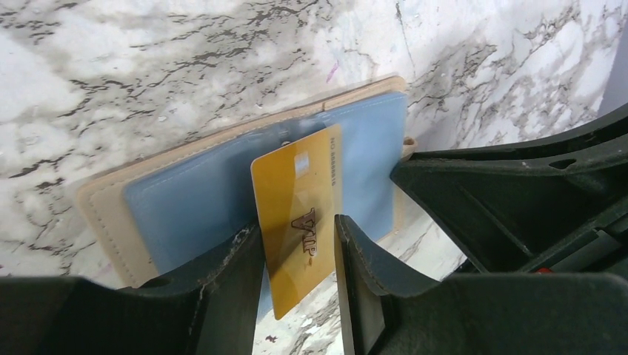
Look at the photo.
jaw tip to the gold-yellow credit card located at (297, 171) distance = 3 centimetres.
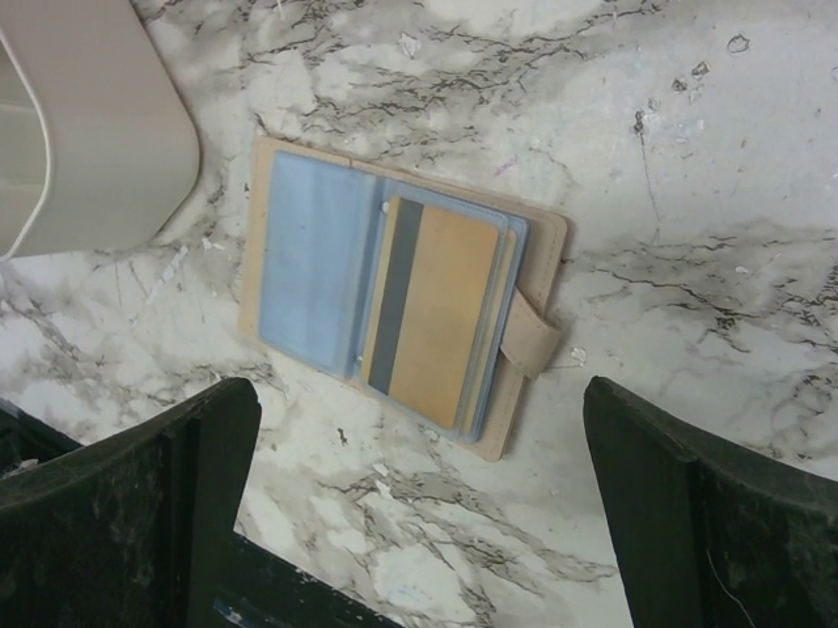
jaw tip to the card holder located at (401, 262) distance = 10 centimetres.
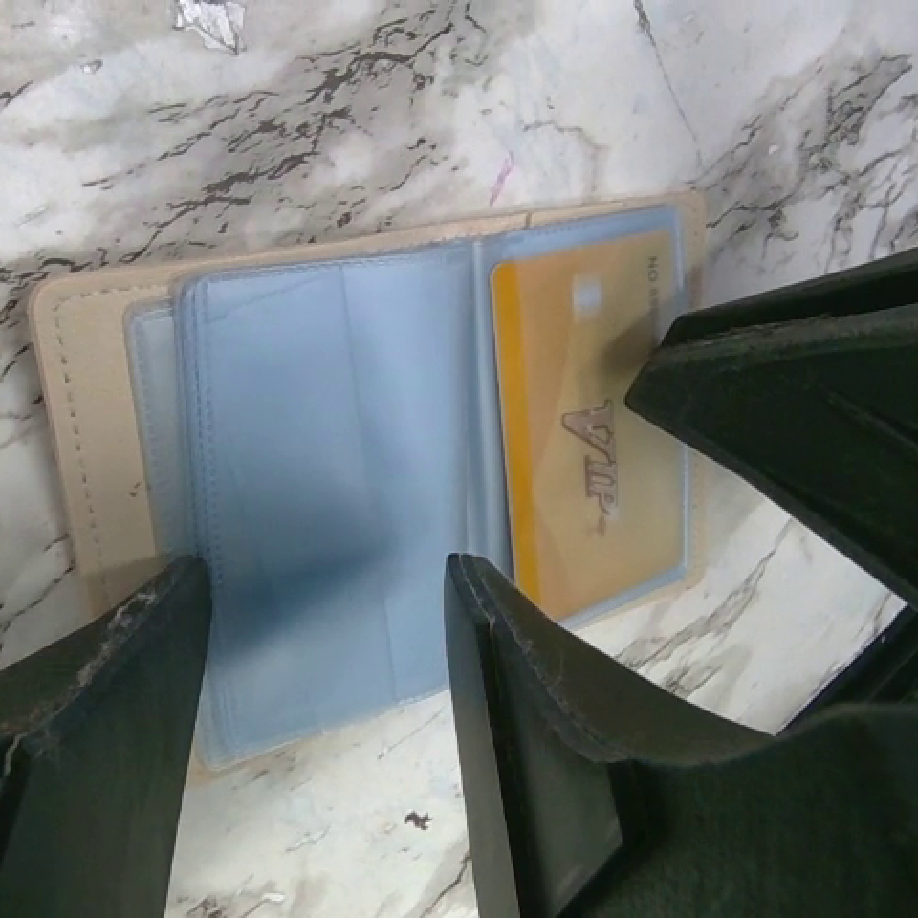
jaw tip to the gold credit card located at (591, 463) distance = 8 centimetres.
